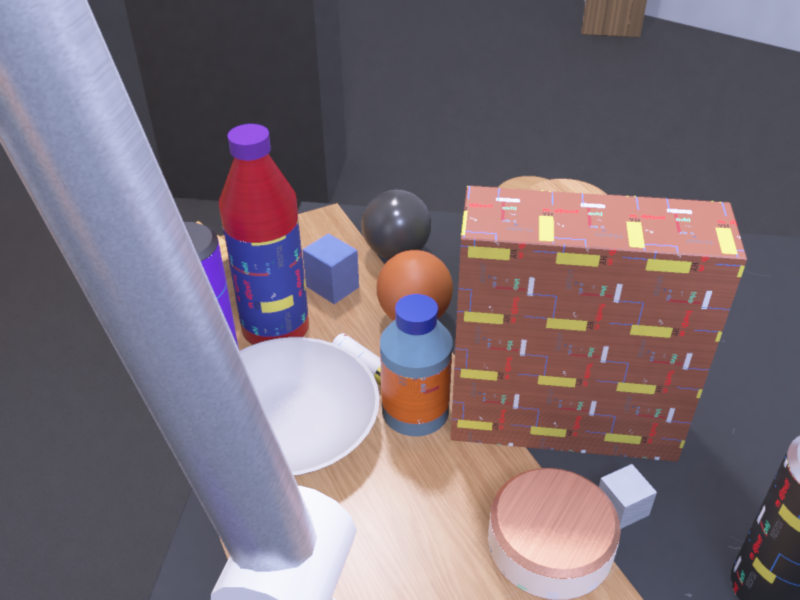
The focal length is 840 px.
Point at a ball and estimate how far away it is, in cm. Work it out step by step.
Position in the image: (396, 223)
Edges: (362, 231), (429, 214)
Size in the image = √((429 - 362)² + (231 - 214)²) = 69 px
Real size ≈ 6.4 cm
Distance from the camera = focal length × real size / size in the image = 840 × 6.4 / 69 = 77.9 cm
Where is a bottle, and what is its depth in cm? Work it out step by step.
Position in the image: (263, 241)
Edges: (225, 238), (298, 227)
Size in the image = √((298 - 225)² + (238 - 227)²) = 74 px
Real size ≈ 5.7 cm
Distance from the camera = focal length × real size / size in the image = 840 × 5.7 / 74 = 64.7 cm
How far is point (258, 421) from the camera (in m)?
0.36
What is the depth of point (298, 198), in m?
2.12
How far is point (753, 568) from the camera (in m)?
0.52
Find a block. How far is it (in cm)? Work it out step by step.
Position in the image: (628, 494)
Edges: (618, 471), (641, 517)
Size in the image = √((641 - 618)² + (517 - 471)²) = 51 px
Real size ≈ 3.5 cm
Distance from the camera = focal length × real size / size in the image = 840 × 3.5 / 51 = 57.6 cm
